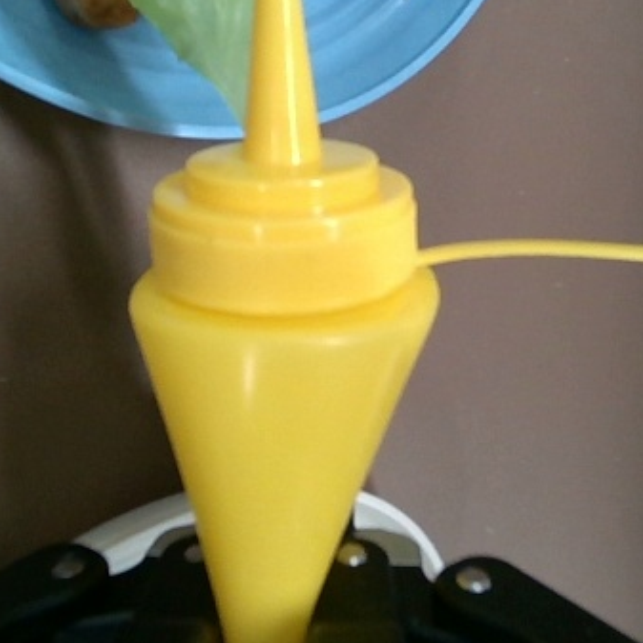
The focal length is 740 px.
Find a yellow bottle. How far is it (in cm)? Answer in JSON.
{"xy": [283, 306], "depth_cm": 9.0}
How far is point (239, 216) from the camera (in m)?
0.090
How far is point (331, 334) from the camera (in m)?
0.089
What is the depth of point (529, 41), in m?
0.265
